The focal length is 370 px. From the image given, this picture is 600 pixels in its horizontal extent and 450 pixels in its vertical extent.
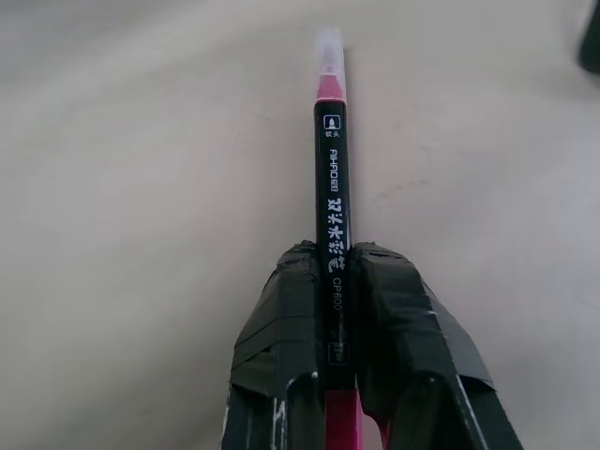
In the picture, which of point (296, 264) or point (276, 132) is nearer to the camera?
point (296, 264)

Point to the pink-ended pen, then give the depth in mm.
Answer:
(330, 188), 99 mm

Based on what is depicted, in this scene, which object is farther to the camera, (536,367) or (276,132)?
(276,132)

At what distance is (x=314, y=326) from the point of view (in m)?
0.063

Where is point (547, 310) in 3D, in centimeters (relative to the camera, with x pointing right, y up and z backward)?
(6.2, -2.1, -9.0)

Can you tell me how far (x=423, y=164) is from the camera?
0.362 ft

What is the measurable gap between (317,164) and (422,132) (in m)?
0.037

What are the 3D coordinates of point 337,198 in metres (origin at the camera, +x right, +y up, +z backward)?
(0.011, 0.007, -0.098)

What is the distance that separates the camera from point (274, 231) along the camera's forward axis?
4.11 inches

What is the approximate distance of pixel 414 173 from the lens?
109 mm

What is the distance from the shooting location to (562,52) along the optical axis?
0.120m

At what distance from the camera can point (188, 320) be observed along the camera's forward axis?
9.2cm

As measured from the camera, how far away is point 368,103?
118 mm

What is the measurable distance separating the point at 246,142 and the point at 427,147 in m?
0.055

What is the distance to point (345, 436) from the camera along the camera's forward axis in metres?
0.079

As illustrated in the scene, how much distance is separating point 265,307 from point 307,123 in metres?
0.069

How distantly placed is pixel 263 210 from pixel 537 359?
78 mm
